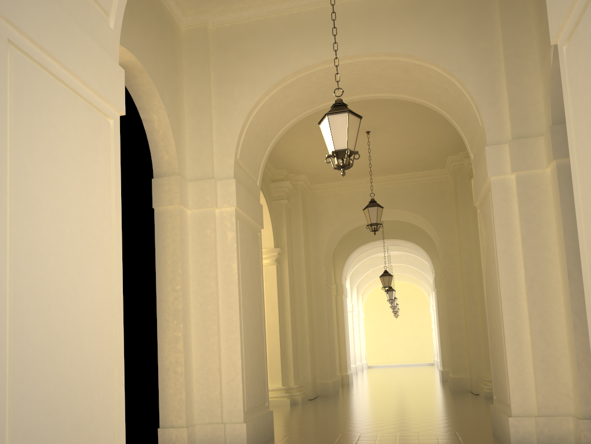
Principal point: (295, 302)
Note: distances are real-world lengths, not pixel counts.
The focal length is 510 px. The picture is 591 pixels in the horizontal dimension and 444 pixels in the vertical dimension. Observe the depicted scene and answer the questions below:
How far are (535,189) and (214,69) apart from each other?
500 cm

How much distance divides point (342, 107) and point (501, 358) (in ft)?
12.9

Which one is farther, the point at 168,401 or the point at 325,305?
the point at 325,305

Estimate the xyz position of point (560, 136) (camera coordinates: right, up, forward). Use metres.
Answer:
(3.25, 2.04, 6.20)

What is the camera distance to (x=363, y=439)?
25.4 feet

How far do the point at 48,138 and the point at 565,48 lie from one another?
3708 mm

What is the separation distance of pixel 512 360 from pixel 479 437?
1.55 metres

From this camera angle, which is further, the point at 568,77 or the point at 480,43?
the point at 480,43

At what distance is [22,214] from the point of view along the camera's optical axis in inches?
128

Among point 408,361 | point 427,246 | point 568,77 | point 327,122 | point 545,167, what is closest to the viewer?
point 568,77

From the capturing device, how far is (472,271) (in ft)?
45.6

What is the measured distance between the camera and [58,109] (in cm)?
367

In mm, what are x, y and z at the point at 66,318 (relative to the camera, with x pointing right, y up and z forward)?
(-1631, -114, 3601)

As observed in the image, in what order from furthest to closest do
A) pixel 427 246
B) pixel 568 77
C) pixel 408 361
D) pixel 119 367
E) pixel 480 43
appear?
1. pixel 408 361
2. pixel 427 246
3. pixel 480 43
4. pixel 119 367
5. pixel 568 77

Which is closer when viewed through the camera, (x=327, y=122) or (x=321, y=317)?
(x=327, y=122)

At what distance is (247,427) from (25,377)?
4380 mm

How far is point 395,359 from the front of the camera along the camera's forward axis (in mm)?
41133

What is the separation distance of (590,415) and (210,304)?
5074mm

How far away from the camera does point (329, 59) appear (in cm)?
742

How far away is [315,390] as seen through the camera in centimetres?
1528

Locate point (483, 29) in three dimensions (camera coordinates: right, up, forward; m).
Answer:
(2.59, 3.76, 6.96)

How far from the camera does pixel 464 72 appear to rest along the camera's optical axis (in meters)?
6.96

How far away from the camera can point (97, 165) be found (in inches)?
162
